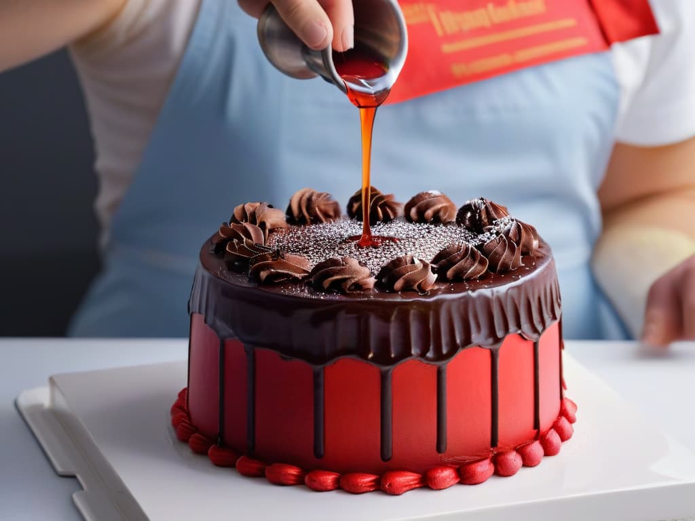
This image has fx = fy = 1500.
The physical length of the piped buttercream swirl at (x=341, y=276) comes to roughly 31 mm.
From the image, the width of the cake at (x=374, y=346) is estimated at 181 mm.
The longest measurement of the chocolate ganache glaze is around 178 mm.
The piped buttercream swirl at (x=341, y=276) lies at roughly 718 mm from the camera.
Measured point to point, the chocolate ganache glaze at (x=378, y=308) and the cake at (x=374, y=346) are 19 mm apart.
